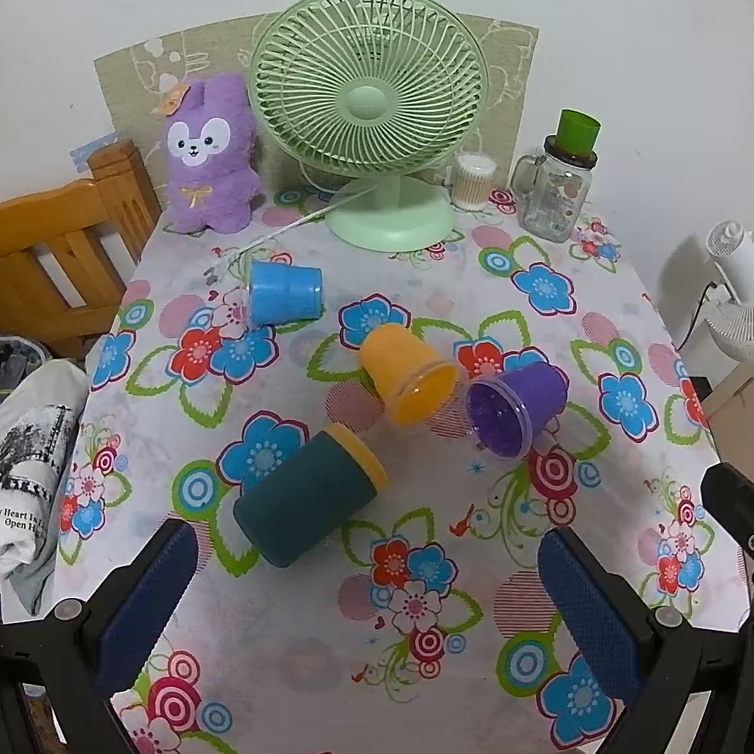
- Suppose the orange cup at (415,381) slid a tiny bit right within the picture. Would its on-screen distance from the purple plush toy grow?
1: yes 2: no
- 1
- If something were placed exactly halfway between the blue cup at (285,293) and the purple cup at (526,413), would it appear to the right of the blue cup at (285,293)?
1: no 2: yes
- 2
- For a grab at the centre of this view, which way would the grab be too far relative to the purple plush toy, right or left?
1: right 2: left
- 1
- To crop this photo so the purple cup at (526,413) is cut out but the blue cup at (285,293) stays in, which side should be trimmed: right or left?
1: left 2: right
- 2
